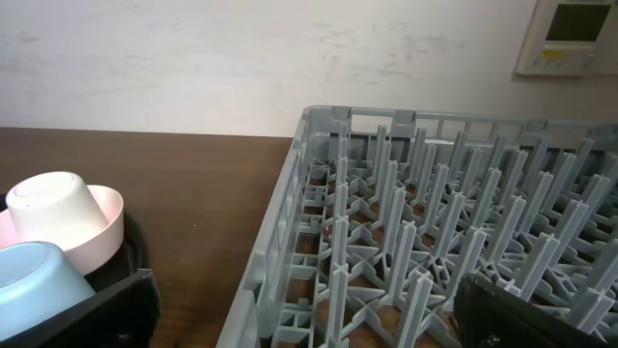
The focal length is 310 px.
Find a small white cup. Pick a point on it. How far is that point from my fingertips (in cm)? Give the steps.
Where the fingertips would meet: pixel (305, 288), depth: about 9.5 cm
Small white cup: pixel (54, 209), depth: about 27.6 cm
Forward = object depth - fingertip depth = 27.6 - 9.5 = 18.1 cm
Right of the fingertips: about -22.4 cm
Down from the fingertips: about -0.2 cm
Straight-line distance = sqrt(forward^2 + right^2 + down^2) = sqrt(18.1^2 + (-22.4)^2 + (-0.2)^2) = 28.8 cm
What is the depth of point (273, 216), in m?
0.239
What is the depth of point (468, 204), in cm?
40.8
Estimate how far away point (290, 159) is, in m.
0.319
